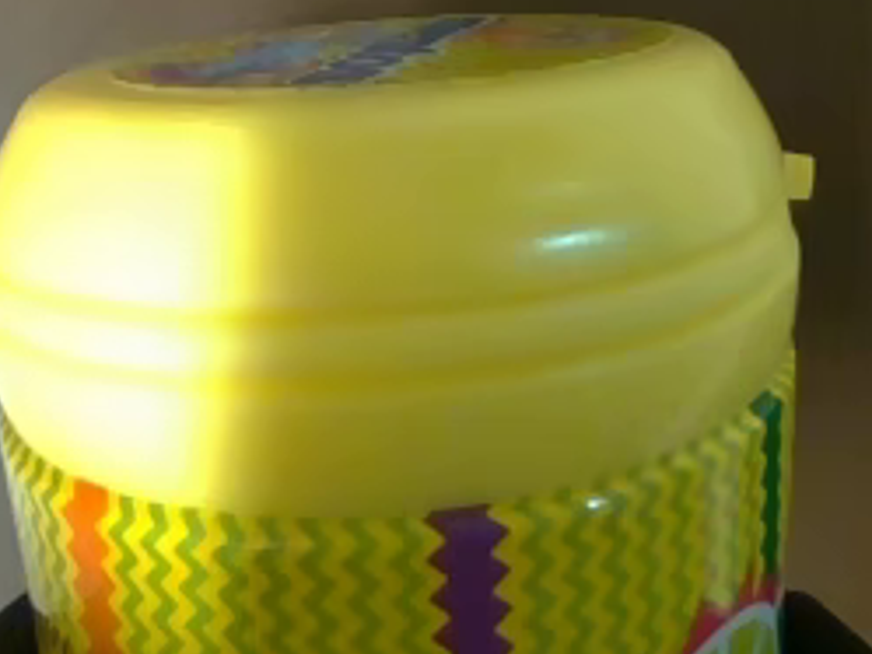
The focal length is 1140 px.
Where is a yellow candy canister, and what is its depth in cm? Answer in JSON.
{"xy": [383, 281], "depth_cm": 6.1}
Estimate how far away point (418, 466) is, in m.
0.06
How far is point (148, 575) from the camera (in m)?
0.07
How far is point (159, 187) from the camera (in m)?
0.06
